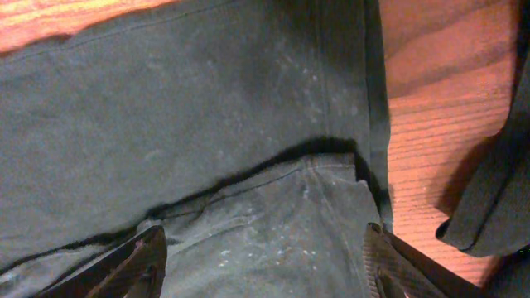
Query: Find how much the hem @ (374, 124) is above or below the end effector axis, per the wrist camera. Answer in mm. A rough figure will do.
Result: 22 millimetres up
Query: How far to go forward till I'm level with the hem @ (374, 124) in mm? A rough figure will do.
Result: 66 millimetres
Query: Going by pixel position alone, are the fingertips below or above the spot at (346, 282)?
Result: Above
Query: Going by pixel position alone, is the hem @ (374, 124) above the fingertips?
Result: Yes
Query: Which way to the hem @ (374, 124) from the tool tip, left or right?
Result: Right
